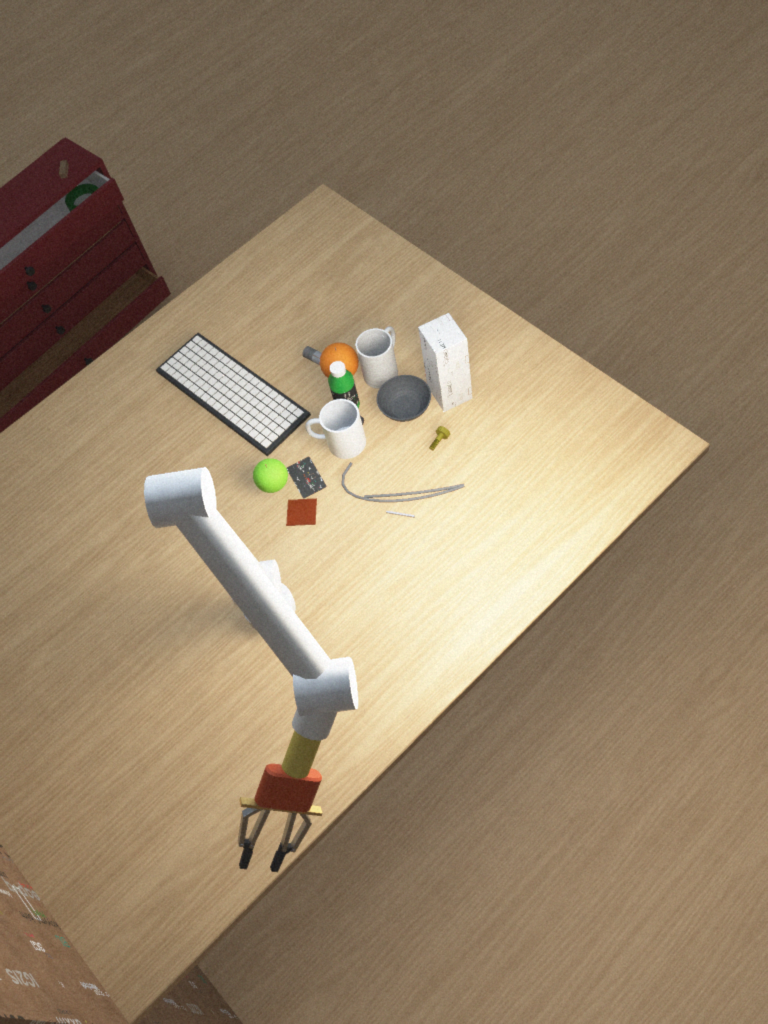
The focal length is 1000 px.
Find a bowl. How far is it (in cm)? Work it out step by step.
Position in the image: (404, 398)
Edge pixels: (386, 416), (421, 380)
Apparent size = sqrt((421 - 386)**2 + (416 - 380)**2) = 50 px
Physical size ~ 10.4 cm
Distance = focal length * physical size / apparent size = 1000 * 10.4 / 50 = 208.0 cm
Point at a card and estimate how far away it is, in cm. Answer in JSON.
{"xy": [306, 477], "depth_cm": 202.0}
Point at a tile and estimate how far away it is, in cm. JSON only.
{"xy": [301, 512], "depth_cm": 197.9}
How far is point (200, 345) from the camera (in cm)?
220.5
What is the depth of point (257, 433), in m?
2.069
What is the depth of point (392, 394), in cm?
207.8
